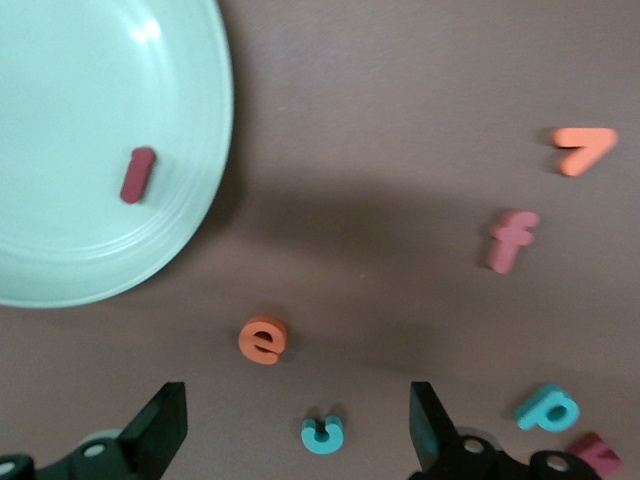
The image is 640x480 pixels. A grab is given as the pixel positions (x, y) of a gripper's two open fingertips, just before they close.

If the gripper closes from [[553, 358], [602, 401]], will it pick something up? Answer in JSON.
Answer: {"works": false, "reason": "misses"}

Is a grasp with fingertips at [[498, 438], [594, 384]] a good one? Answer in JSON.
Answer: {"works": true}

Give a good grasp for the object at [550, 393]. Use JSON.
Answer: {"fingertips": [[518, 388], [570, 431]]}

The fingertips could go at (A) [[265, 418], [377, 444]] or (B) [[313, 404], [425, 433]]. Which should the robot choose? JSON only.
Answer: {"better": "A", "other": "slips"}

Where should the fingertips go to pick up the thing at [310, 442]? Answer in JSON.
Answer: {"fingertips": [[316, 404], [330, 459]]}

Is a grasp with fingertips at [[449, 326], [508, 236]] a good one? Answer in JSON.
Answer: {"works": false, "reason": "finger_hits_object"}

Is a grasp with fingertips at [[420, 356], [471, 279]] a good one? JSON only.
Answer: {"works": false, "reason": "misses"}

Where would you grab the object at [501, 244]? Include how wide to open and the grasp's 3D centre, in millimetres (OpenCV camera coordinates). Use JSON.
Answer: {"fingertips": [[475, 218], [536, 256]], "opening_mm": 39, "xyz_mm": [92, -3, 193]}

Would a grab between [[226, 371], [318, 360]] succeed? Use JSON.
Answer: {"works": false, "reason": "slips"}

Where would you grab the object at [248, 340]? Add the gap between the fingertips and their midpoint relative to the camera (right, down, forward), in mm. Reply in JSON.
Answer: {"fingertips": [[222, 325], [305, 350]], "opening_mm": 48, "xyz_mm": [-33, 52, 214]}

